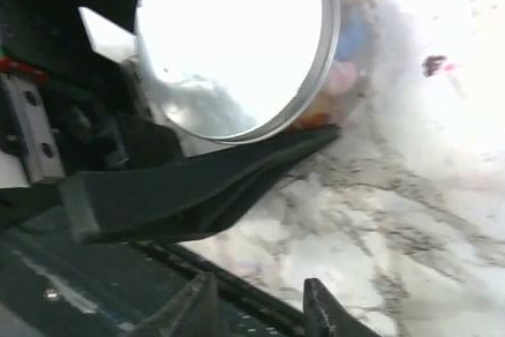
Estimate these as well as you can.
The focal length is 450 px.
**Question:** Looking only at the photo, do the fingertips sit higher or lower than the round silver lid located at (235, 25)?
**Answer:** lower

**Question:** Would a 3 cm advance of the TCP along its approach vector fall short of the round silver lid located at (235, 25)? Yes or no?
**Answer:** yes

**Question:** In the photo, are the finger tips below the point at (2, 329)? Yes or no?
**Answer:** no

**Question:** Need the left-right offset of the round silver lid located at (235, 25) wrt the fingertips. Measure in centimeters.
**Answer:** 0.9 cm left

